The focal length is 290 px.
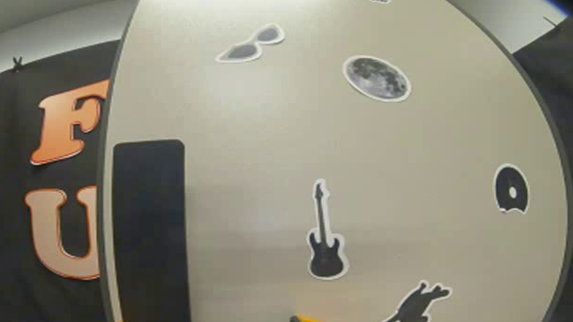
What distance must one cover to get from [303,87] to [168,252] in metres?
0.15

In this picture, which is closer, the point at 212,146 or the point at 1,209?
the point at 212,146

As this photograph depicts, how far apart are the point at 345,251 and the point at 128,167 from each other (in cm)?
13.5

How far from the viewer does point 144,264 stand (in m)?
0.11

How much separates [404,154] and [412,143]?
1.5cm

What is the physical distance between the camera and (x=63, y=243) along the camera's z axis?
451mm

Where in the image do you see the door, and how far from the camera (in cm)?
(363, 172), 18.4 cm

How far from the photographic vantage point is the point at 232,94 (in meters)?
0.19

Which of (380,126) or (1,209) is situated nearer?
(380,126)

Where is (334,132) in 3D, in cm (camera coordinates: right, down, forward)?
(3.3, -2.3, 19.0)

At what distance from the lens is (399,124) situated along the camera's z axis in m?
0.20

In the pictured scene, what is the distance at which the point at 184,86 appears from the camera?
0.615 ft

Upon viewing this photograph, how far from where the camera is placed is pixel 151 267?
0.11 metres

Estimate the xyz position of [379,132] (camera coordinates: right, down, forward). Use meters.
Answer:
(0.069, -0.027, 0.196)

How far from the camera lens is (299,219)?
16.8cm

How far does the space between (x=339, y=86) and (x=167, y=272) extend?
0.596 feet

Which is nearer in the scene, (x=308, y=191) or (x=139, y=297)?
(x=139, y=297)

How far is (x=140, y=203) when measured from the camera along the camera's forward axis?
0.11 meters
